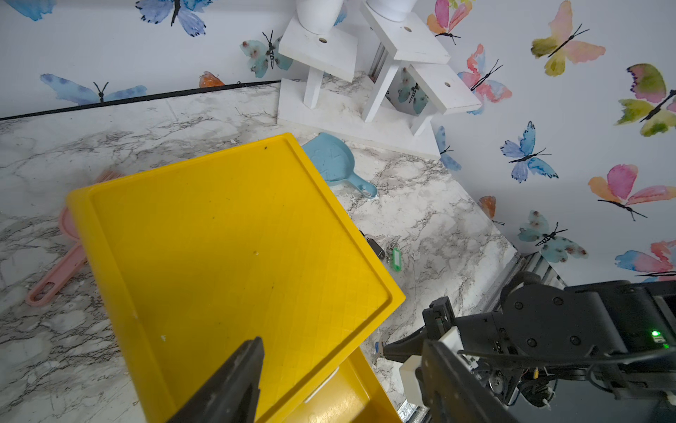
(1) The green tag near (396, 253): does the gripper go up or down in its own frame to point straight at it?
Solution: Down.
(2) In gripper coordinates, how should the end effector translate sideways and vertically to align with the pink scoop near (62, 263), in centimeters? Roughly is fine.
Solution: 37 centimeters left, 11 centimeters down.
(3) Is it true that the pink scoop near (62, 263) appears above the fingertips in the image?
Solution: Yes.
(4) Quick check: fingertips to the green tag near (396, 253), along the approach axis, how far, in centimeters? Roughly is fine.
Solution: ~35 centimeters.
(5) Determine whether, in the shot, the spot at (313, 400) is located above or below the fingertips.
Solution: Below.
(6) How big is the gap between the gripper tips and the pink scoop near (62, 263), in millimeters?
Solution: ~434 millimeters.
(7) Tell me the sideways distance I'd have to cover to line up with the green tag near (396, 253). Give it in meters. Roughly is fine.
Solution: 0.12 meters right.
